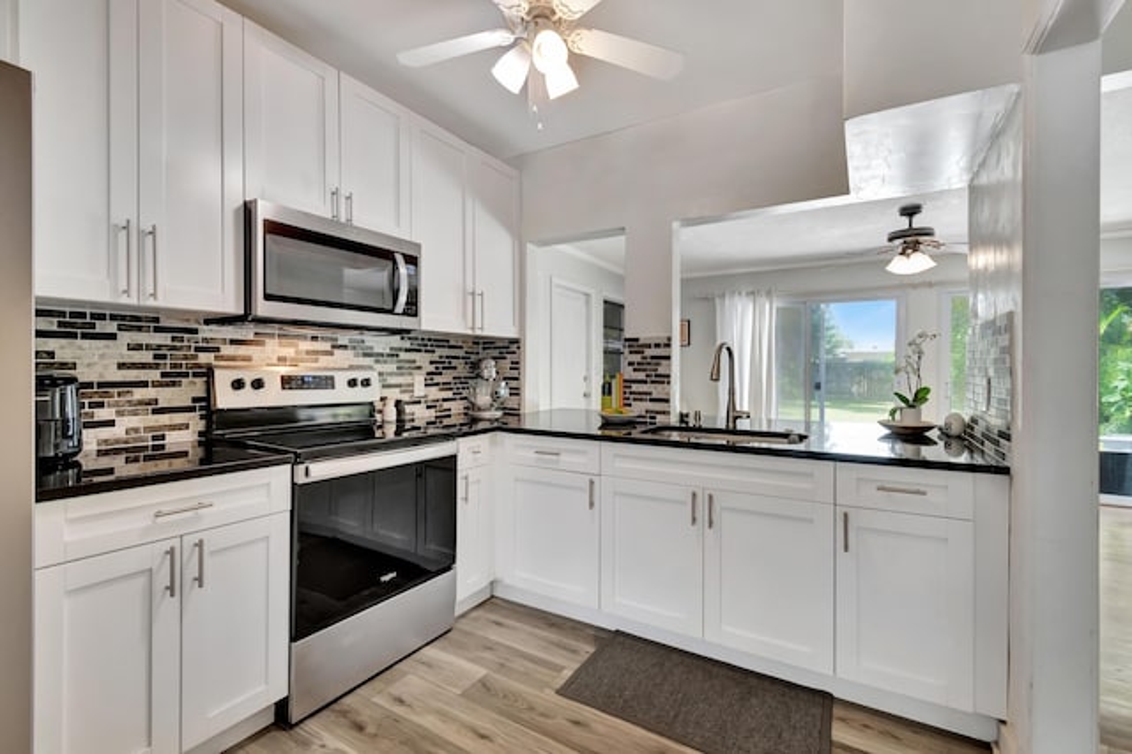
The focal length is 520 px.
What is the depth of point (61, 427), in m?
1.453
